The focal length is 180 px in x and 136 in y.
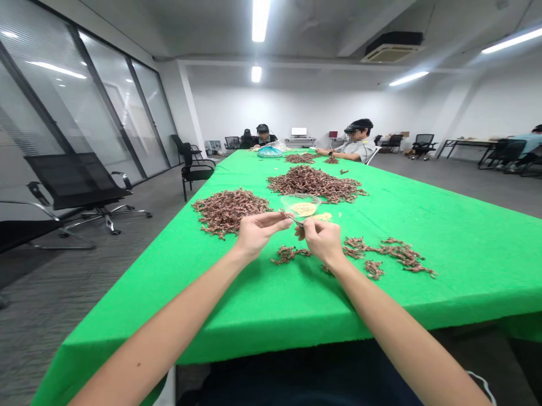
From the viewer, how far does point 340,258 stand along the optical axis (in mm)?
315

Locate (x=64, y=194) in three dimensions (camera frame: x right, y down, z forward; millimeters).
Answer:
(-2163, -125, 1949)

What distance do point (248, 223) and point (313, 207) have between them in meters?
0.353

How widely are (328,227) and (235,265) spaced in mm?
187

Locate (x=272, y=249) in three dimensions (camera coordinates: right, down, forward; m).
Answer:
(0.004, 0.152, 0.442)

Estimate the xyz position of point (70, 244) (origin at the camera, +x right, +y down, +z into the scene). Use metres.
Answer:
(-1.861, 0.520, 1.732)

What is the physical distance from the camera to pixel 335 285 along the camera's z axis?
34.9 cm

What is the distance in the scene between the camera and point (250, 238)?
1.052 ft

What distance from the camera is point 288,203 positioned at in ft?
2.252

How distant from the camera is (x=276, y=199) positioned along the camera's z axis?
765 millimetres

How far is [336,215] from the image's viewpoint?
616mm

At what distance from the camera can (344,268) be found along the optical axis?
11.92 inches

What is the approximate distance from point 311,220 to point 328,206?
0.361m

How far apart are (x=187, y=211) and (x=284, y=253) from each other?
0.433m

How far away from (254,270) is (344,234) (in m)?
0.284

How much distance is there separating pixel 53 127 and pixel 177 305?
9.800 feet

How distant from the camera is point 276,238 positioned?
502mm

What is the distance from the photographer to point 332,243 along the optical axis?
12.65 inches
